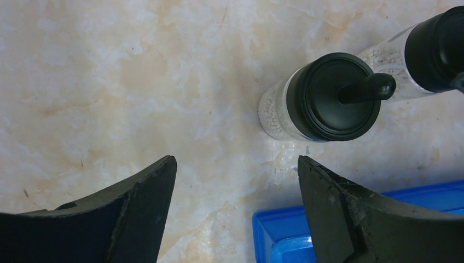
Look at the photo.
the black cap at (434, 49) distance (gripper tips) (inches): 6.7
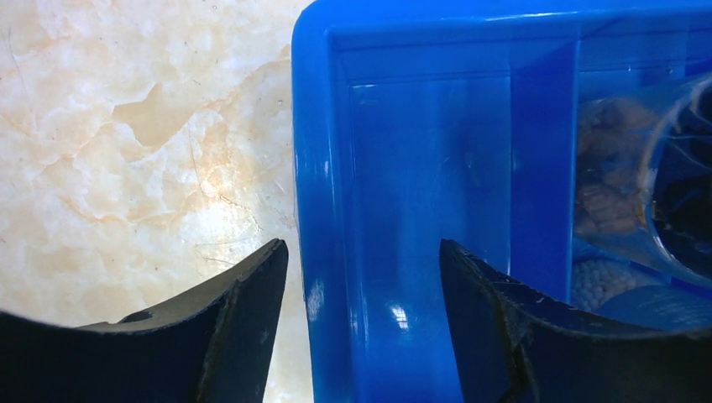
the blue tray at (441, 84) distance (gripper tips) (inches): 3.7
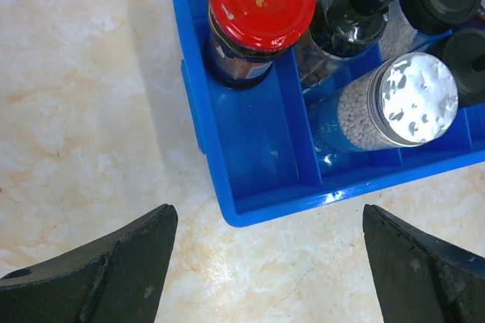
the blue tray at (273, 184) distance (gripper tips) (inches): 7.5
